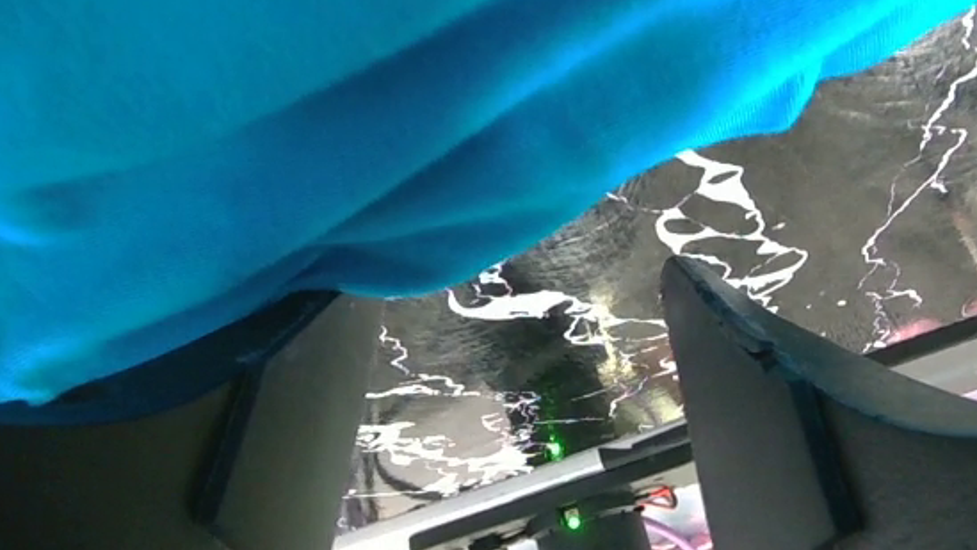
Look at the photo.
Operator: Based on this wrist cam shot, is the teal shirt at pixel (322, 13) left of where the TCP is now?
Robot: Yes
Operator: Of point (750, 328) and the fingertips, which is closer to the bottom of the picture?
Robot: Point (750, 328)
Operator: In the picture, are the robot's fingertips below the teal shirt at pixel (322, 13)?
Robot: Yes
